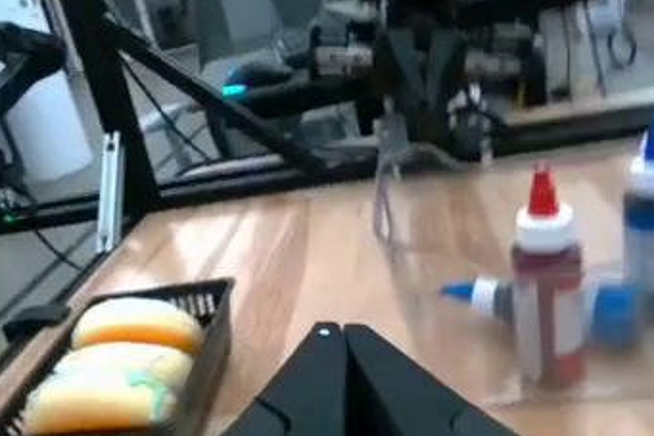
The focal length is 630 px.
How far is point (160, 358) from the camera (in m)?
0.349
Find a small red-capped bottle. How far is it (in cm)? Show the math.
Pixel: (549, 315)
Edges: (515, 278), (582, 275)
Size in pixels = √((582 - 515)² + (278 - 275)²) = 67 px
Actual size ≈ 3.3 cm
Depth = focal length × actual size / size in pixels = 630 × 3.3 / 67 = 31.0 cm
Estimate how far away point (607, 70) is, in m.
4.143
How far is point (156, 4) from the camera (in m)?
4.548
